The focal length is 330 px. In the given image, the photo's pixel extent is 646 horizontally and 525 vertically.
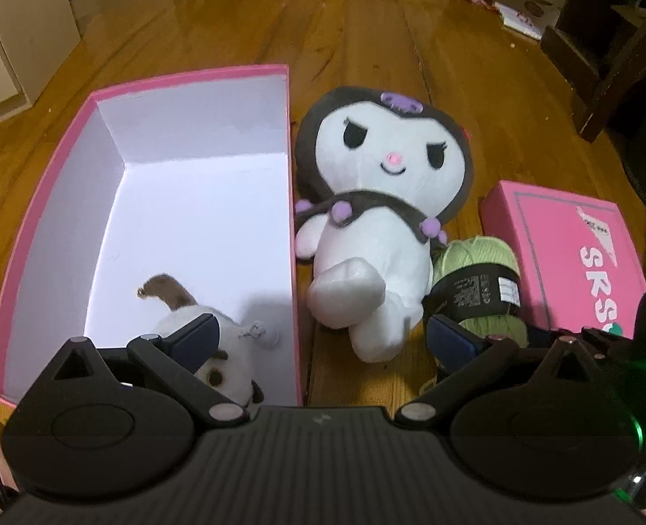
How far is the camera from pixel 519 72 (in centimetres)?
49.8

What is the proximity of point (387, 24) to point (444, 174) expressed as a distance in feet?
1.746

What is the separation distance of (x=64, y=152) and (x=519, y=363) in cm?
32.3

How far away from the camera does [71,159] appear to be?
0.691 ft

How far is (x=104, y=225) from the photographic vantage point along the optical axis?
277 mm

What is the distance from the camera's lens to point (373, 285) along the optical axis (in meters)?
0.162

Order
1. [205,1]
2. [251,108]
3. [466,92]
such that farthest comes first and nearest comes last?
[205,1], [466,92], [251,108]

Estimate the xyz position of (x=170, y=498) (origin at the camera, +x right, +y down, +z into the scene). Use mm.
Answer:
(-23, 38, 37)

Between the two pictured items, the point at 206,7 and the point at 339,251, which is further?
the point at 206,7

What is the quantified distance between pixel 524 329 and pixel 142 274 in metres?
0.307

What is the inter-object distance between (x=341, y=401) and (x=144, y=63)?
592 millimetres

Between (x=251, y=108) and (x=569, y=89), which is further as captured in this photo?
(x=569, y=89)

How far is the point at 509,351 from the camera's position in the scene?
0.085 meters

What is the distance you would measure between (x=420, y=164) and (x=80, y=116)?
294mm

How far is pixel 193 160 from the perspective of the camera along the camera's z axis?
32.3 cm

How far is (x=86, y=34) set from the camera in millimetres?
530

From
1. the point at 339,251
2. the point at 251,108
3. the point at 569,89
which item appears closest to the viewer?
the point at 339,251

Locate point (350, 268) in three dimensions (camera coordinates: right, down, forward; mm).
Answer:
(14, 3, 164)

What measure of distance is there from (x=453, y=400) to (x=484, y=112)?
1.561 ft

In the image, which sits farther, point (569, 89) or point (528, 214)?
point (569, 89)

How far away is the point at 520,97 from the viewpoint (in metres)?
0.447

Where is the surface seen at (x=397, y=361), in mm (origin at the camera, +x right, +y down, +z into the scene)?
(58, 78, 246)

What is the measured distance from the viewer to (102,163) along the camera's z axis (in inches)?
10.48
